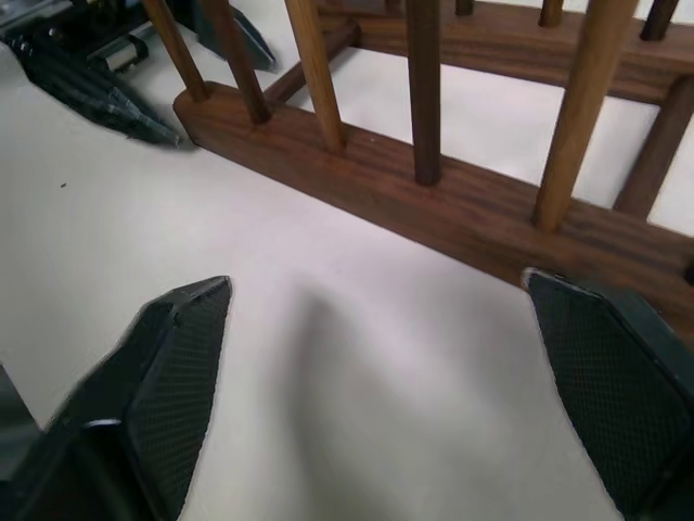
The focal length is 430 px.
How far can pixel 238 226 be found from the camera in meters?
0.168

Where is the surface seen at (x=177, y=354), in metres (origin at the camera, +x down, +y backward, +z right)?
(0.015, -0.070, -0.027)

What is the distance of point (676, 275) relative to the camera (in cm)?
9.9

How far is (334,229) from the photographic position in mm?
158

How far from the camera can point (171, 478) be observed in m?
0.066

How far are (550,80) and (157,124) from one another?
6.74 inches

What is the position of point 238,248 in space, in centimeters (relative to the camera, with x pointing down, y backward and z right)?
(-0.5, -16.1, -3.9)

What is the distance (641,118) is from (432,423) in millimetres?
142

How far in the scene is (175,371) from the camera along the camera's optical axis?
0.225 feet

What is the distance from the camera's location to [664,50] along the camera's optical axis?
15.5cm

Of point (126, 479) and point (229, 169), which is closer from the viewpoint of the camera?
point (126, 479)

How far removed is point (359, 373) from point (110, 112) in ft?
0.517

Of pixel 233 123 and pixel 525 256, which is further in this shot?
pixel 233 123

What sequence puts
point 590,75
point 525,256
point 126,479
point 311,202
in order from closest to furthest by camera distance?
point 126,479, point 590,75, point 525,256, point 311,202

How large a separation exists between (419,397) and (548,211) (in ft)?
0.196

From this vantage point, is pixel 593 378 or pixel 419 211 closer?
pixel 593 378

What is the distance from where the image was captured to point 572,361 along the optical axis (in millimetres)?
80

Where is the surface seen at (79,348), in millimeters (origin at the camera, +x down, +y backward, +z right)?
(30, -148, -91)

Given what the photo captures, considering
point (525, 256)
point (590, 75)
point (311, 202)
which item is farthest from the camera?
point (311, 202)

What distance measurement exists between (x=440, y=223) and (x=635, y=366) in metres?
0.073

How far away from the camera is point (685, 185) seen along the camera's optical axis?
0.138m

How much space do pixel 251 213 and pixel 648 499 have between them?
0.146m

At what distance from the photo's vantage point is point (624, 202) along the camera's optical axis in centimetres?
13.3
